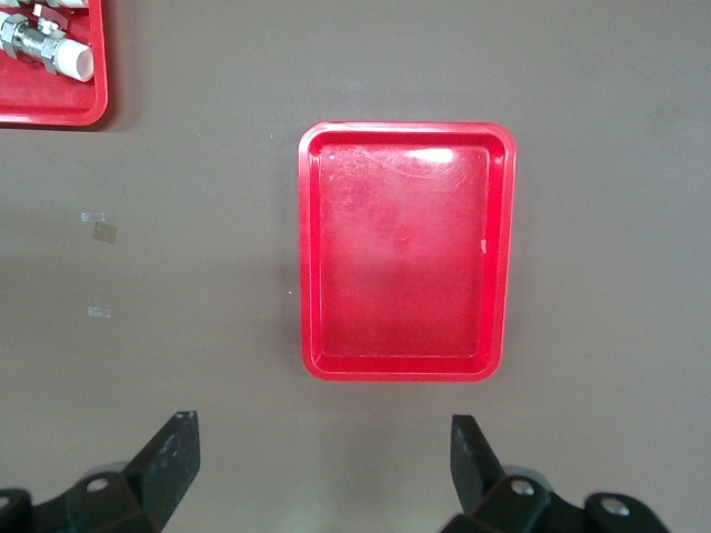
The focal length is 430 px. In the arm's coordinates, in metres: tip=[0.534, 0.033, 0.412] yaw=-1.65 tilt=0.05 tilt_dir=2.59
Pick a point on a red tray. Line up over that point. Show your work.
Red tray: at (406, 253)
Spot straight below the gripper: (353, 264)
Offset right in the image ≈ 0.070 m
Offset up in the image ≈ 0.014 m
Image right, in the arm's axes = (cos(yaw), sin(yaw)) = (cos(-1.65), sin(-1.65)) = (-0.079, -0.997)
Image up, in the arm's axes = (-sin(yaw), cos(yaw)) = (0.997, -0.079)
Move = offset right × image right + offset up × image up = 0.070 × (-0.079, -0.997) + 0.014 × (0.997, -0.079) = (0.008, -0.071) m
Target = tip + move = (0.534, 0.033) + (0.008, -0.071) = (0.542, -0.038) m
Length of the move = √(0.008² + (-0.071)²) = 0.071 m
Lined up before the move (within 0.02 m)? 0.071 ≥ 0.02, so no
